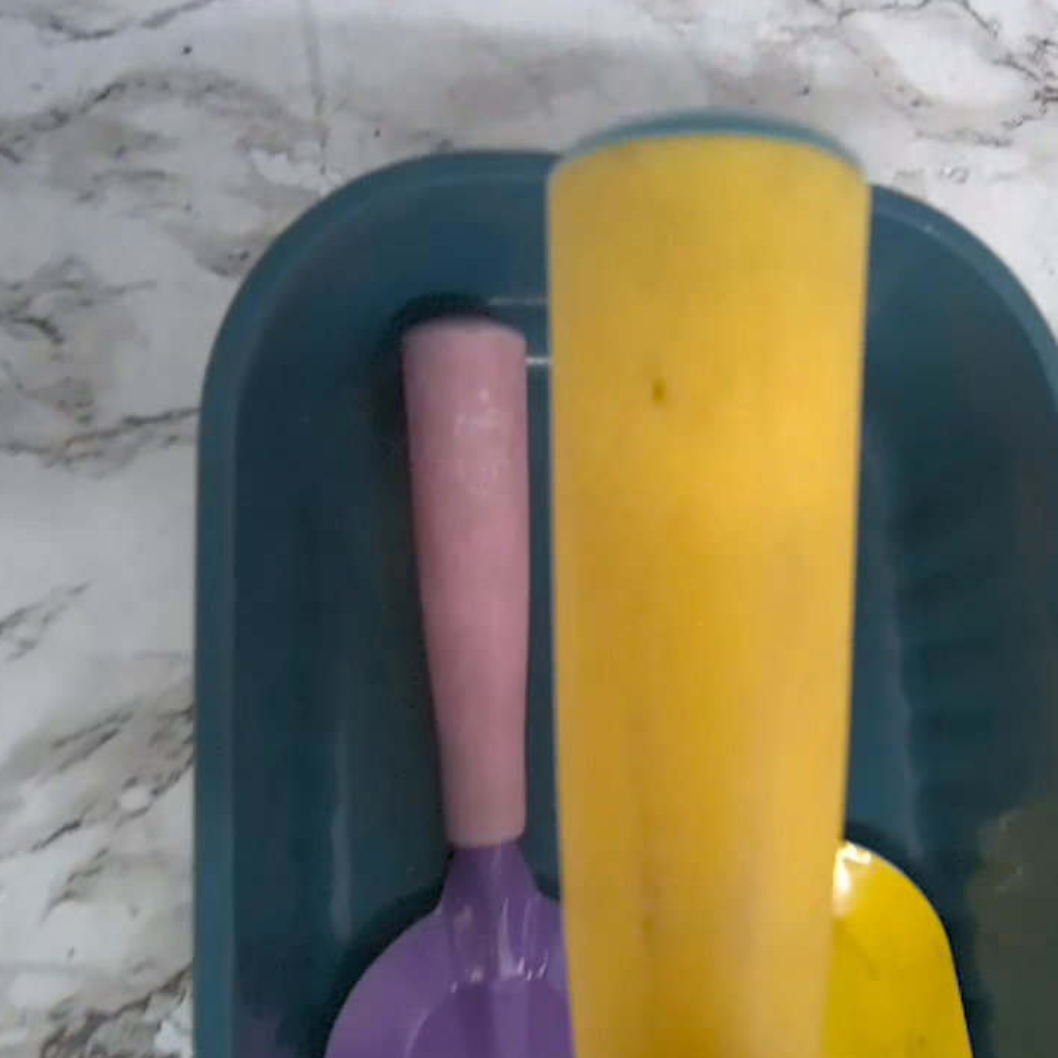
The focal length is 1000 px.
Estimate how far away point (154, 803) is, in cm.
20.9
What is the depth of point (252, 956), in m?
0.161
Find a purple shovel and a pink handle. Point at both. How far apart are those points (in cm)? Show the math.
Purple shovel: pixel (454, 1020), depth ≈ 21.1 cm
Pink handle: pixel (464, 360), depth ≈ 19.9 cm
Offset across the image ≈ 12.8 cm
Depth offset = 21.1 − 19.9 = 1.2 cm
Straight-line distance = √(offset across the image² + depth offset²) = √(12.8² + 1.2²) = 12.9 cm
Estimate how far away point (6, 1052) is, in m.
0.197
